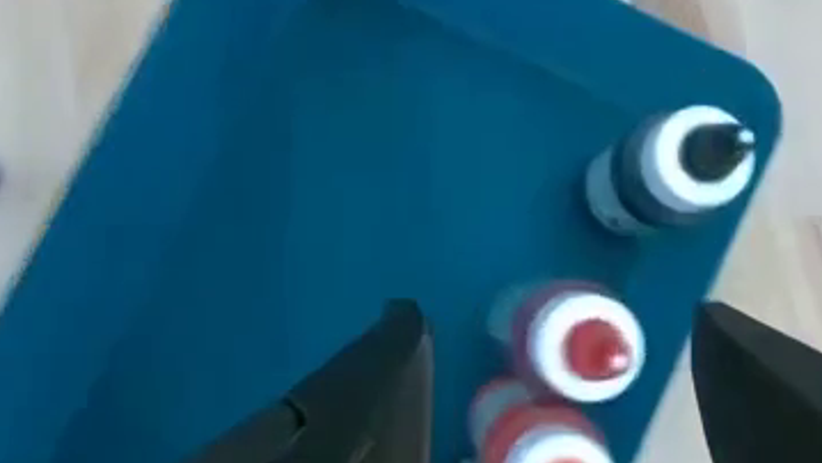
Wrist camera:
Looking at the image, how far left or right of the fingertips is the tray @ (307, 177)?
(1) 8.2 cm to the right (2) 8.2 cm to the left
(2)
how far ahead of the gripper tips is the tray @ (307, 177) along its axis
(1) 10.9 cm (2) 17.5 cm
(2)
